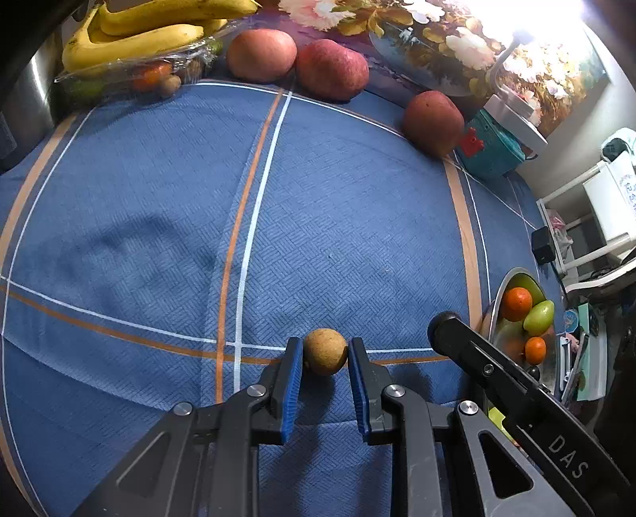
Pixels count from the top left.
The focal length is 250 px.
The distance from the camera to the spot at <335, 188> is 172 millimetres.
From the bowl at <494, 318> to the blue cloth at <159, 223> it is 249 millimetres.
Of the spot at <406, 321> and the spot at <400, 208>, the more distant from the viewpoint is the spot at <400, 208>.
The image puts the small round brown fruit at <324, 354> at a depth of 114 millimetres.
Of the bowl at <494, 318> and the blue cloth at <159, 223>, the more distant from the viewpoint is the bowl.
The spot at <387, 337> has a depth from the camera of 155 millimetres.
